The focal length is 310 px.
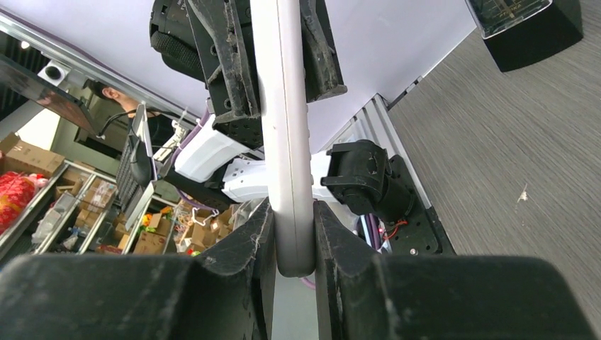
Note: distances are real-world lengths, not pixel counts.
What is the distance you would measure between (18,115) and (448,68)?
4.526 m

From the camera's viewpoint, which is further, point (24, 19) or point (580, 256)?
point (24, 19)

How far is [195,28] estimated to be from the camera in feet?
0.547

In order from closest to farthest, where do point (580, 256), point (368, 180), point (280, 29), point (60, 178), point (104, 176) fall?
point (280, 29)
point (580, 256)
point (368, 180)
point (60, 178)
point (104, 176)

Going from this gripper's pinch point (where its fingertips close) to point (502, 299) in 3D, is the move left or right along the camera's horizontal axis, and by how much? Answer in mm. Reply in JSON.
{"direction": "right", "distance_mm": 24}

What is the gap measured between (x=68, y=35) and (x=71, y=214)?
3338 millimetres

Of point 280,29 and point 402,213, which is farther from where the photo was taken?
point 402,213

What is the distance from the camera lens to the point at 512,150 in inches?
14.91

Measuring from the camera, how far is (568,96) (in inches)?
13.89

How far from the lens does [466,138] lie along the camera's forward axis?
44.5cm

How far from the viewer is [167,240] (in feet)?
11.880

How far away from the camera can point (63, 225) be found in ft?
10.114

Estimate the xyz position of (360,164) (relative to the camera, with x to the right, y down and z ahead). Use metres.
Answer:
(0.075, -0.008, 0.396)

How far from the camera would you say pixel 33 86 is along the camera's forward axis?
1.678 feet

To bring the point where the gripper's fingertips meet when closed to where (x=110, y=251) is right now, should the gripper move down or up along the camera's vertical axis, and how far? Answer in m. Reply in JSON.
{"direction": "down", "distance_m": 0.831}

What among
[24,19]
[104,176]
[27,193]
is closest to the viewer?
[24,19]

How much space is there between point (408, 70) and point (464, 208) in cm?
37.8

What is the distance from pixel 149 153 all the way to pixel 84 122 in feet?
0.485

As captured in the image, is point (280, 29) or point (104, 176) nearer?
point (280, 29)

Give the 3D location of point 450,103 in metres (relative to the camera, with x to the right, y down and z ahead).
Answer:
(0.244, -0.112, 0.502)

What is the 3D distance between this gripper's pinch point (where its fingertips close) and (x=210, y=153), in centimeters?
29.6

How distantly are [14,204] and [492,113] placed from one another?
3.827m

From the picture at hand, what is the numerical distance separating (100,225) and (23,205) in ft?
2.198

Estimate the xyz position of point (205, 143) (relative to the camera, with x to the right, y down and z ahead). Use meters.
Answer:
(-0.125, -0.036, 0.395)

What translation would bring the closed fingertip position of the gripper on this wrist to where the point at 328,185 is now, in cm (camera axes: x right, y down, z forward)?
(3.7, 0.2, 25.3)

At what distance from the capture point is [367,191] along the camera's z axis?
0.394 meters

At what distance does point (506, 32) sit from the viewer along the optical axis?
390 millimetres
